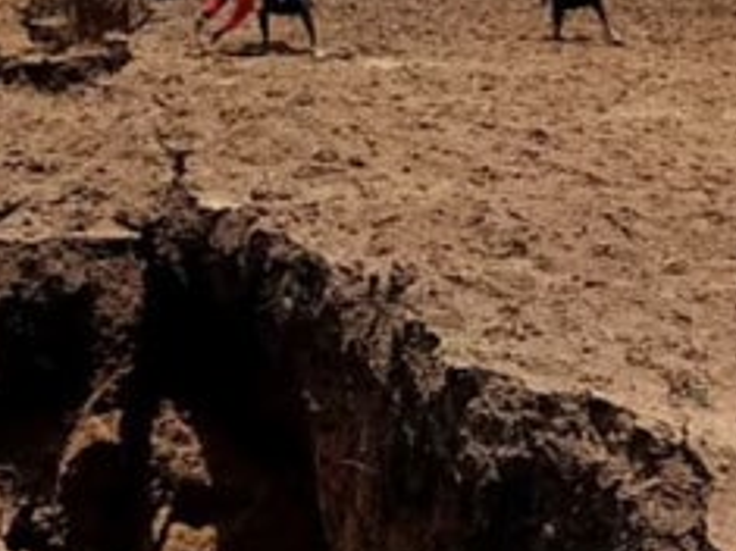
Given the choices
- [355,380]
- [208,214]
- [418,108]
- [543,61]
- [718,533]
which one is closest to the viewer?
[718,533]

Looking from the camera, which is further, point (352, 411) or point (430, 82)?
point (430, 82)

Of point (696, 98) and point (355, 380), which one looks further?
point (696, 98)

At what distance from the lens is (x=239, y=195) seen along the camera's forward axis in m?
7.13

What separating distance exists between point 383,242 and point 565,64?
18.5ft

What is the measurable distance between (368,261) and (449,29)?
27.6 ft

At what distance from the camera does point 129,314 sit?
273 inches

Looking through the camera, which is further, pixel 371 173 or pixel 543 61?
pixel 543 61

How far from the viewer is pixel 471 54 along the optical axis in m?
12.1

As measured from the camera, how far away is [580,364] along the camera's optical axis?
4.89m

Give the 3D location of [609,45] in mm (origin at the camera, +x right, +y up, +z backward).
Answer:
(2214, 2121, -12703)

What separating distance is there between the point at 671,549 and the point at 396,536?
1.81 meters

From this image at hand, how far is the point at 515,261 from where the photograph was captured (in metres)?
5.97

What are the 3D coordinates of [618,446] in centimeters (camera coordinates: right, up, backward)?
(79, -54, -441)

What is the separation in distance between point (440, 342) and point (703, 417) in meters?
1.08

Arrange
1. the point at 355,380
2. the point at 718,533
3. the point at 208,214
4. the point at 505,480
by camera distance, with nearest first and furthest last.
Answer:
the point at 718,533
the point at 505,480
the point at 355,380
the point at 208,214

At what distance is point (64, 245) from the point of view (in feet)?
22.5

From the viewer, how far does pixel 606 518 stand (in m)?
4.30

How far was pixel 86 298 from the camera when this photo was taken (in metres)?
6.87

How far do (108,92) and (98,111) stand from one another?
817 millimetres

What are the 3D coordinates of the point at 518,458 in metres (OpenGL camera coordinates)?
(0.50, -0.61, -4.66)

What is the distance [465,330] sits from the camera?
525 centimetres

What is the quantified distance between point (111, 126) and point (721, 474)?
18.7ft
